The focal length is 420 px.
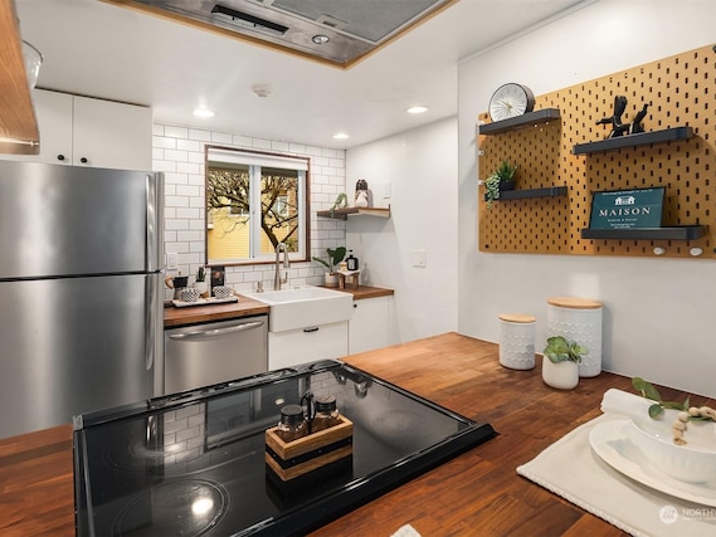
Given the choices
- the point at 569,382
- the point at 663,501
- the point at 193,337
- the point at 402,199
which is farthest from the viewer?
the point at 402,199

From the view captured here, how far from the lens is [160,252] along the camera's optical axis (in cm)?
219

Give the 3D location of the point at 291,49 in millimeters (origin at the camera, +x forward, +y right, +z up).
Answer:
(1807, -290, 950)

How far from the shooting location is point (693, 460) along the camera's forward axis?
752 mm

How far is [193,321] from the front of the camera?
2415mm

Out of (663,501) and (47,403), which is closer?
(663,501)

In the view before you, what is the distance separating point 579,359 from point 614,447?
0.44 metres

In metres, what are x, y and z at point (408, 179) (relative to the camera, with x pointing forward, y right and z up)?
(3.19, 0.38, 0.68)

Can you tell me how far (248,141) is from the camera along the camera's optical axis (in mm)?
3329

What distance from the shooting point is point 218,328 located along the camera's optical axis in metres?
2.51

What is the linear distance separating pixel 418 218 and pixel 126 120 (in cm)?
201

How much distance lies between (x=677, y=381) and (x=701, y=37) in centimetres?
100

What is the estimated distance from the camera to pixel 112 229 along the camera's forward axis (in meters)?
2.01

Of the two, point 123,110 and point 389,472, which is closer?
point 389,472

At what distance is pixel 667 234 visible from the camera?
119 cm

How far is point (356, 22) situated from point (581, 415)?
1376 millimetres

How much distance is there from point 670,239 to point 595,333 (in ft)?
1.21

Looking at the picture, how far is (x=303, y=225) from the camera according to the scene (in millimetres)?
3718

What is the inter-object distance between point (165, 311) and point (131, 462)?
1887 mm

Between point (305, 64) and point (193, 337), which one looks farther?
point (193, 337)

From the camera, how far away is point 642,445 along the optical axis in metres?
0.82

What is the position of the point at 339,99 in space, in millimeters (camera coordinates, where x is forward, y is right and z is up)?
(2463, -112, 995)

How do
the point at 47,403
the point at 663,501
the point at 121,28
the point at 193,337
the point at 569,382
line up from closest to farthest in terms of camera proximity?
the point at 663,501, the point at 569,382, the point at 121,28, the point at 47,403, the point at 193,337
